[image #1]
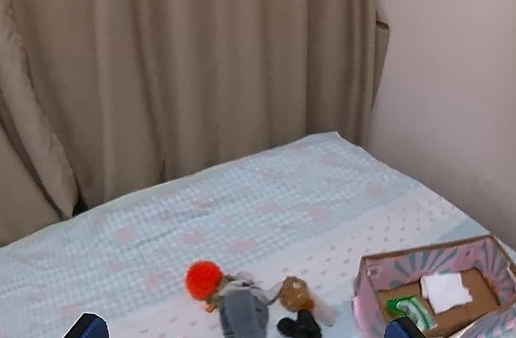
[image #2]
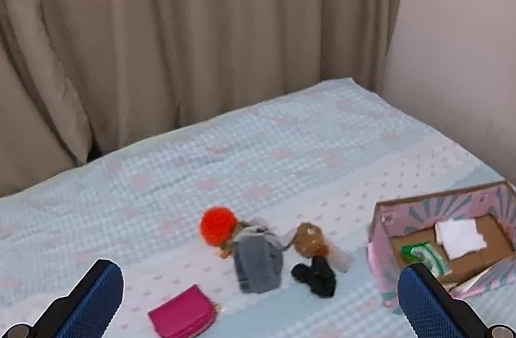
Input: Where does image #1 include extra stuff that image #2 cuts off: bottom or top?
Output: top
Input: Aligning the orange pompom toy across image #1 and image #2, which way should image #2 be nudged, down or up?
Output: down
